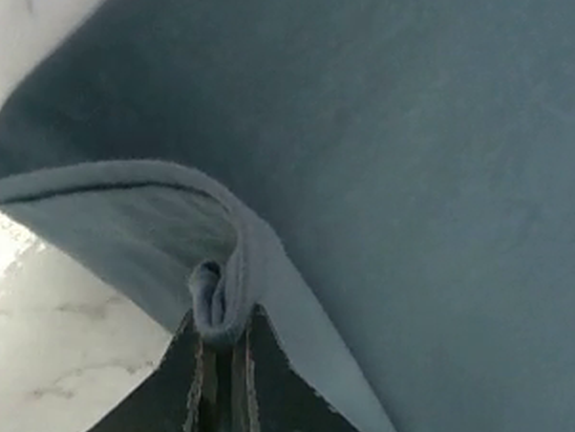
Tell me: the point at (58, 151) or the point at (507, 293), which is nearer the camera? Answer: point at (58, 151)
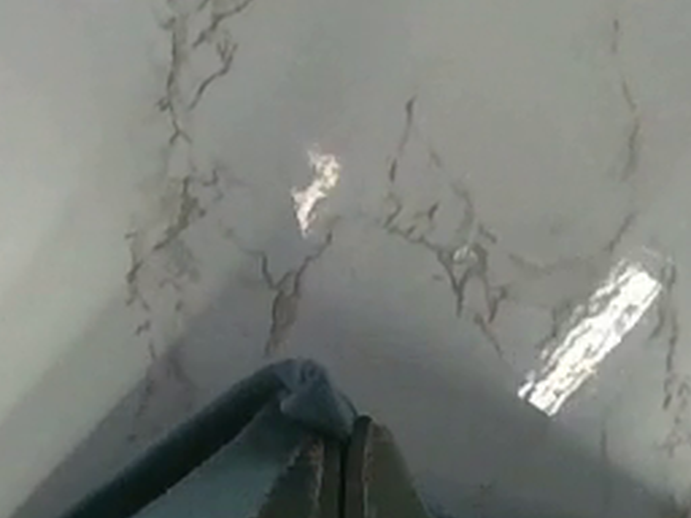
Tell me: the point at (427, 478) or the point at (252, 260), which is nearer the camera? Answer: point at (252, 260)
